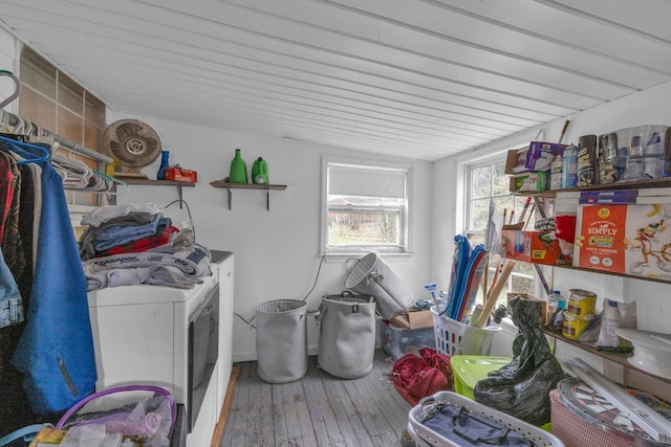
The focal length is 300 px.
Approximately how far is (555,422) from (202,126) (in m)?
2.96

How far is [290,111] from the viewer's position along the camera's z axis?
2109 millimetres

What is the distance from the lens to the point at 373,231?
3109mm

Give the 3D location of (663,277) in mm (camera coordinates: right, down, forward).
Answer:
(1167, 194, 1069)

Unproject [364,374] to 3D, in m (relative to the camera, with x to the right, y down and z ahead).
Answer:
(0.23, 1.22, 2.44)

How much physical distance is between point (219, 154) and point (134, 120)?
2.08 ft

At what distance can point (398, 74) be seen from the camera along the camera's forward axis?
4.79 ft

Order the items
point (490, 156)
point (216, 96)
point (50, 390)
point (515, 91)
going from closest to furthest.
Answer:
1. point (50, 390)
2. point (515, 91)
3. point (216, 96)
4. point (490, 156)

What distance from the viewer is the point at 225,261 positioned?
1.91 meters

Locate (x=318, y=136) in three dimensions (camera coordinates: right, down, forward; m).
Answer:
(-0.15, -0.76, 2.62)

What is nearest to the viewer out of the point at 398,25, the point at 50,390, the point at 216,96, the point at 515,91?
the point at 50,390

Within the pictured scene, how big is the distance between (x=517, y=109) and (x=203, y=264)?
6.14 ft

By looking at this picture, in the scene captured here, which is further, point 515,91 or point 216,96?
point 216,96

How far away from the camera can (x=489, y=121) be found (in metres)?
1.97

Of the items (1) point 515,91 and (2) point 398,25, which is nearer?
(2) point 398,25

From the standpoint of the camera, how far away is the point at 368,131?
2344 millimetres

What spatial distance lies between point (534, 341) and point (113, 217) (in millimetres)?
1995

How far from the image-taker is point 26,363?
2.56 feet

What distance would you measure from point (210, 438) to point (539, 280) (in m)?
2.15

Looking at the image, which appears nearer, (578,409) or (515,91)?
(578,409)

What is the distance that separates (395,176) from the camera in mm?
3096

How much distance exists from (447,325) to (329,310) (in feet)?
2.94

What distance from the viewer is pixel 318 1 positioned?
1.02 meters
